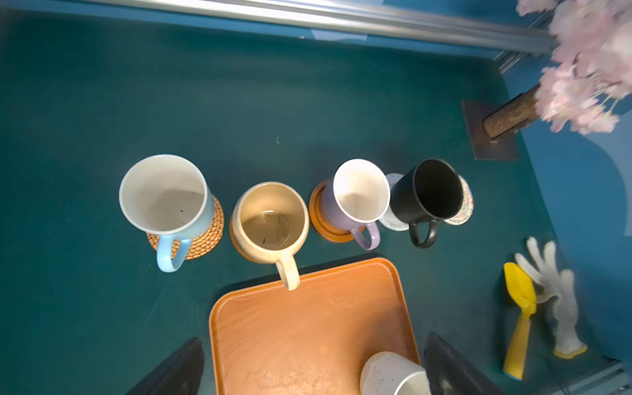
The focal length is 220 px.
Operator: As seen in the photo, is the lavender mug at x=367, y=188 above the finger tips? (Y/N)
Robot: Y.
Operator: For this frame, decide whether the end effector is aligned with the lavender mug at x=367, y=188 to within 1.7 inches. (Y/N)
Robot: N.
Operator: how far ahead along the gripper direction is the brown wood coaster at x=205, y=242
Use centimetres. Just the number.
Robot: 20.6
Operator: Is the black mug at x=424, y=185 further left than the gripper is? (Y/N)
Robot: N.
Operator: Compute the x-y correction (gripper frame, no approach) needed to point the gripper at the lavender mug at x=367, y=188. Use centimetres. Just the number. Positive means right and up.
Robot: 8.4, -4.5
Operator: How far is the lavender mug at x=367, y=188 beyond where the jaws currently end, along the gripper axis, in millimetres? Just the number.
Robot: 254
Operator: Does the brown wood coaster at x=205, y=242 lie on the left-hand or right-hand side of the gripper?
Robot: left
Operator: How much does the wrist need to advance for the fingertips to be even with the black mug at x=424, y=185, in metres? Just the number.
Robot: 0.289
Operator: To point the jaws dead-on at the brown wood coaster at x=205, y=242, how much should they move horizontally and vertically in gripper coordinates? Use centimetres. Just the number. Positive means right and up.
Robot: -15.9, -10.4
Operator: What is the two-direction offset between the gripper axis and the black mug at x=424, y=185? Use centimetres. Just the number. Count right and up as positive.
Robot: 19.1, -5.5
